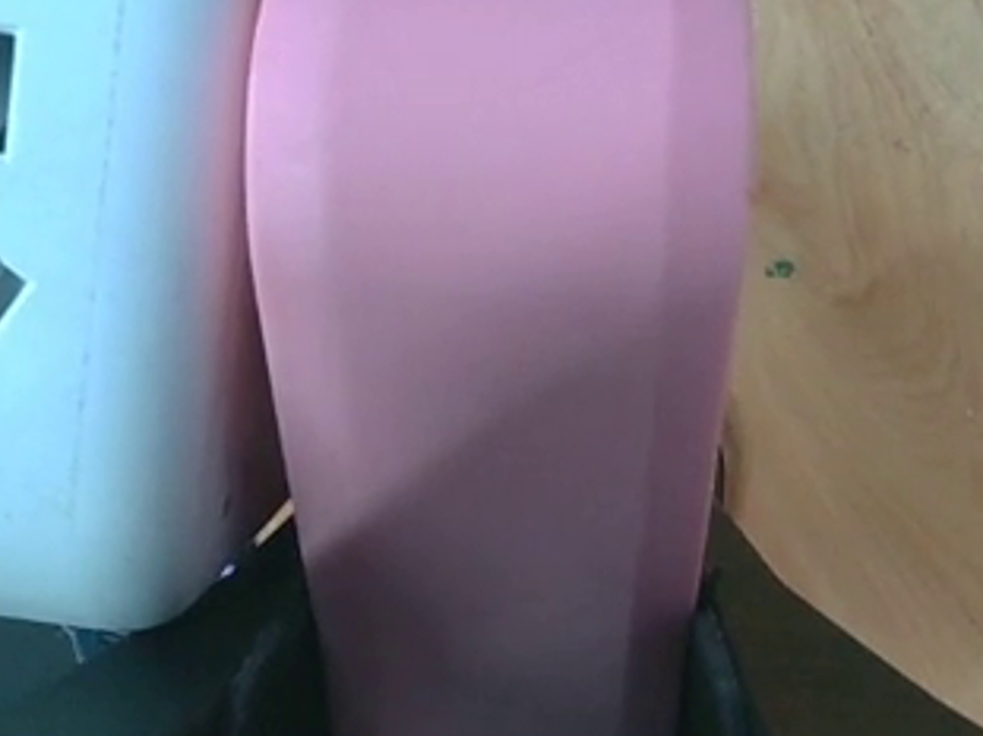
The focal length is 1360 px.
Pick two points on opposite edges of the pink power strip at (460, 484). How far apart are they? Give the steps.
True size ≈ 2.8 cm
Opposite edges: (292, 484), (709, 484)
Size in pixels = 709 − 292 = 417 px
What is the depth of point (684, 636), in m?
0.101
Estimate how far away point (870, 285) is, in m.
0.252
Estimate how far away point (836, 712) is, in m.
0.082
